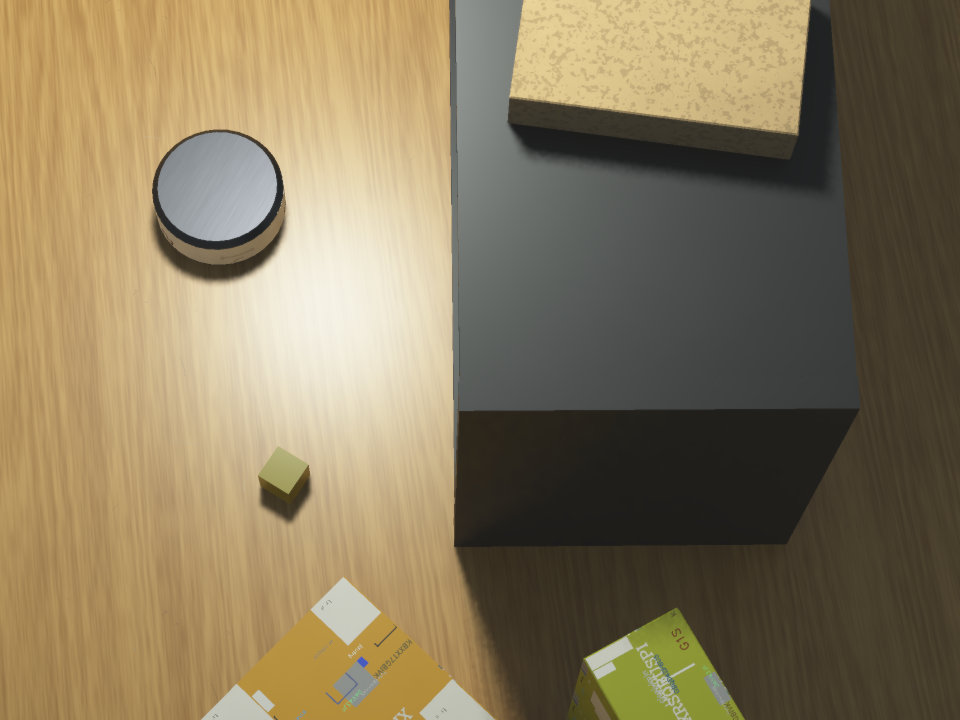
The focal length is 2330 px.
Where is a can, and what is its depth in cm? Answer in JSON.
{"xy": [219, 197], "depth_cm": 150.1}
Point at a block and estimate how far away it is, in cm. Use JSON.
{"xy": [284, 475], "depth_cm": 145.1}
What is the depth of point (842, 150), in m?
1.560
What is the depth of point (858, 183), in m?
1.552
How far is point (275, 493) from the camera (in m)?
1.465
